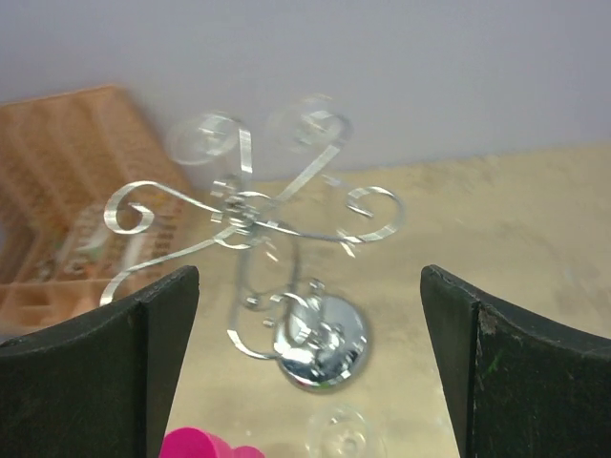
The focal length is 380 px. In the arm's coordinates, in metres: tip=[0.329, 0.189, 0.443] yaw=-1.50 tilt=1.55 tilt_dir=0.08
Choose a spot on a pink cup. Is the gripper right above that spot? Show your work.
Pink cup: at (185, 443)
Where the gripper would land: (387, 443)
Offset right in the picture: about -0.207 m
Offset up in the picture: about -0.014 m
Picture right, in the arm's axes = (cos(yaw), sin(yaw)) = (cos(-1.50), sin(-1.50)) = (0.071, -0.997)
Picture up, in the arm's axes = (-sin(yaw), cos(yaw)) = (0.997, 0.071)
Move = offset right * picture right + offset up * picture up = -0.207 * (0.071, -0.997) + (-0.014) * (0.997, 0.071) = (-0.029, 0.205) m
Target = tip + move = (0.329, 0.189) + (-0.029, 0.205) = (0.300, 0.394) m
Length of the move = sqrt((-0.029)^2 + 0.205^2) = 0.207 m
Lined up (within 0.02 m)? 0.207 >= 0.02, so no
